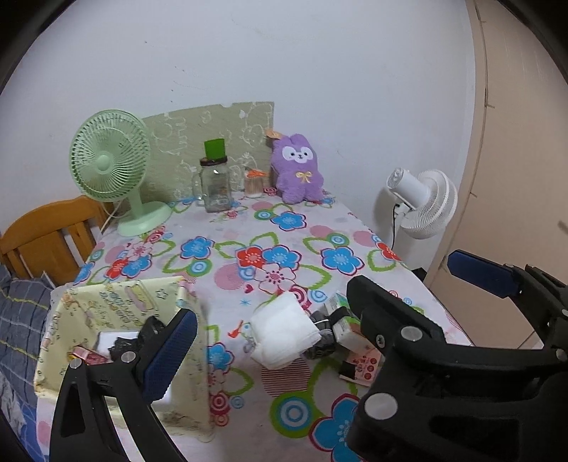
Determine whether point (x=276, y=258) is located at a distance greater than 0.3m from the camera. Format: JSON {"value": true}
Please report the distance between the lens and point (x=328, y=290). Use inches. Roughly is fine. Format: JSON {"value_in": 13}
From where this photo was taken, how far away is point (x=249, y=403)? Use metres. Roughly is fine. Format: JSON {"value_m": 0.19}
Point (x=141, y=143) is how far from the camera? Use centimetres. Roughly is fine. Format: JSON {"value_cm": 34}
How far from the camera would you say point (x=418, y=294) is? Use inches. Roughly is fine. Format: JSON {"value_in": 13}
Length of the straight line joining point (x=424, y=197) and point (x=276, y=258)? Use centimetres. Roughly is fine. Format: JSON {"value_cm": 61}
